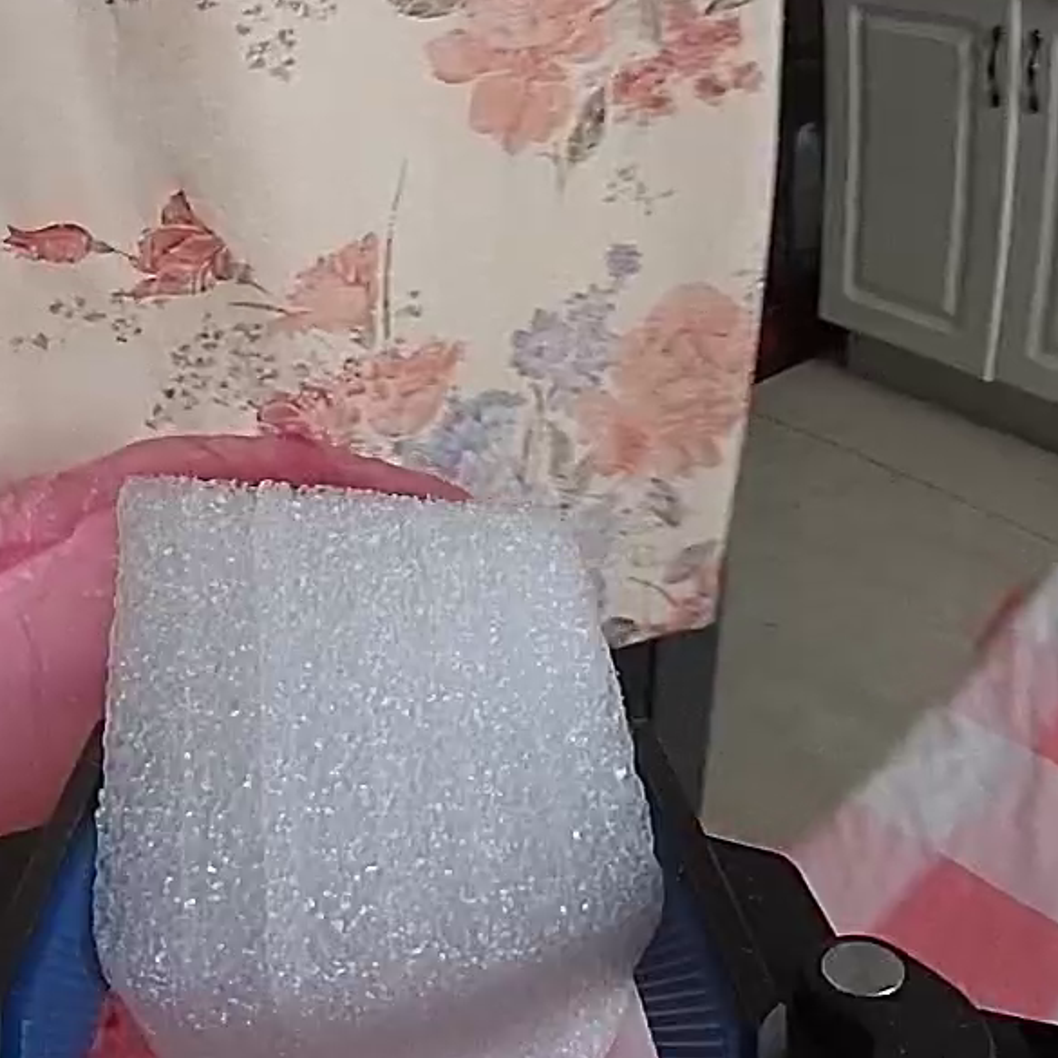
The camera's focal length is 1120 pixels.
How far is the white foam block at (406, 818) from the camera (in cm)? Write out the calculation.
Actual size ~ 5.1 cm
Edge pixels: (102, 799), (647, 834)
Apparent size = sqrt((647 - 102)**2 + (834 - 799)**2) = 546 px
Distance = focal length * actual size / apparent size = 1120 * 5.1 / 546 = 10.5 cm
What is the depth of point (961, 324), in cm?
166.7
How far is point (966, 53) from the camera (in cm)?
147.0
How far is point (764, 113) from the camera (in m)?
0.58
